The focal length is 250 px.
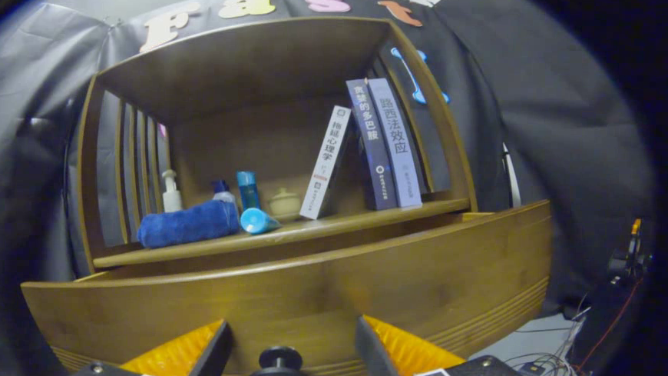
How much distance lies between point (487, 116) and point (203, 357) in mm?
1142

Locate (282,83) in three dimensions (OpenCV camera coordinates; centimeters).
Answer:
(-11.4, -30.0, 56.2)

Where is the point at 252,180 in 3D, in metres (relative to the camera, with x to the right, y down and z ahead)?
(-0.179, -0.023, 0.541)

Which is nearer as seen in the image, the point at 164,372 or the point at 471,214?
the point at 164,372

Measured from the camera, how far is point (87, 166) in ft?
0.789

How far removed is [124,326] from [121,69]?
0.473 metres

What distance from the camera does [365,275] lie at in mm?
147

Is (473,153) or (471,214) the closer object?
(471,214)

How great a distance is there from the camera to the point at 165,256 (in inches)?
9.21

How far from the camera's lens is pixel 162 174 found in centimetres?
50.9

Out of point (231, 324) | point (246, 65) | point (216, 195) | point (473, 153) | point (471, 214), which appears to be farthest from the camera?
point (473, 153)

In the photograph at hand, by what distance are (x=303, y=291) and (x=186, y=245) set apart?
21.3 centimetres

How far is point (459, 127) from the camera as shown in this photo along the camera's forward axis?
79.9 cm

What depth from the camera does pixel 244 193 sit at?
1.732ft

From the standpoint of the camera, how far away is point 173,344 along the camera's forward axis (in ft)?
0.266

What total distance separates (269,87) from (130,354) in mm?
637

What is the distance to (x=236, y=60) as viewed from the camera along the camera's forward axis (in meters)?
0.415

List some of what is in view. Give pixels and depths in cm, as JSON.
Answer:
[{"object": "countertop", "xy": [332, 225], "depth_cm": 27.2}, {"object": "white pump bottle", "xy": [170, 193], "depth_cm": 48.8}, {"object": "rolled blue towel", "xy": [189, 223], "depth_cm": 33.9}, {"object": "small pale pot", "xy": [283, 202], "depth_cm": 51.5}, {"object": "pale blue bottle", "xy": [249, 193], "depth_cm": 53.0}]
